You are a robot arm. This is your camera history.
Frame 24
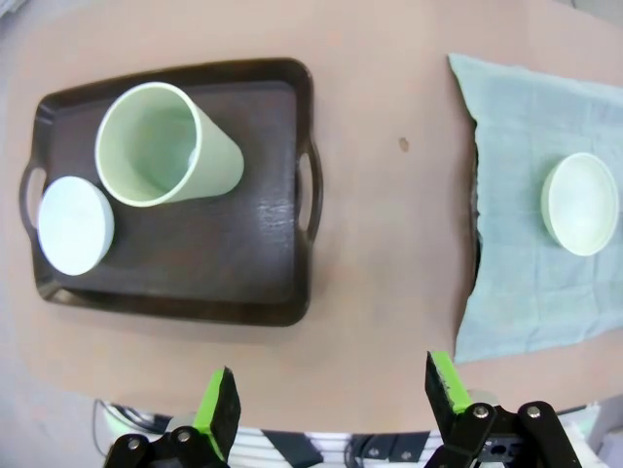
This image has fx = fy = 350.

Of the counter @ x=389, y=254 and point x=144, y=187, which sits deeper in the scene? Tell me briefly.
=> Farther: the counter @ x=389, y=254
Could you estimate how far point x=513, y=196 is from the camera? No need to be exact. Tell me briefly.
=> It's about 13 in away.
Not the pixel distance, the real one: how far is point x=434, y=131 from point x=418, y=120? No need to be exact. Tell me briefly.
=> My estimate is 1 in.
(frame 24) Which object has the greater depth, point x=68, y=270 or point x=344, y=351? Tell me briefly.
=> I'd go with point x=344, y=351.
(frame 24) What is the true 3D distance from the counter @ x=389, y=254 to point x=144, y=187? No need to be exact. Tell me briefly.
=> Around 11 in.
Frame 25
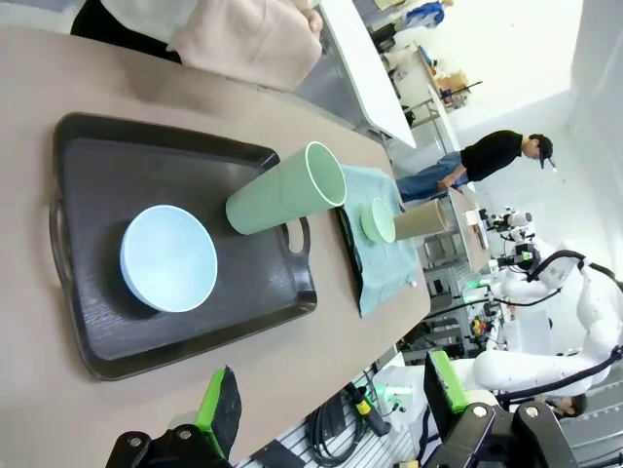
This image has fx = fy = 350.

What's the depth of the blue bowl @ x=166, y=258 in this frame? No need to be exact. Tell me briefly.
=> It's roughly 15 in from the lens.
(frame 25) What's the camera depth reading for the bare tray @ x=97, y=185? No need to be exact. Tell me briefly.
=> Depth: 14 in.
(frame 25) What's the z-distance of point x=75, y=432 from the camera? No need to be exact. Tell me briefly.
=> Looks like 10 in.
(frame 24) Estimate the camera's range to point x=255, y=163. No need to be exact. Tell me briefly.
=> Estimated at 15 in.
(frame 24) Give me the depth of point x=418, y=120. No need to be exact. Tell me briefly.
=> Depth: 15 in.
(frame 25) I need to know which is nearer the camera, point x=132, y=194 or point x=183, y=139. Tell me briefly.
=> Point x=132, y=194 is closest.
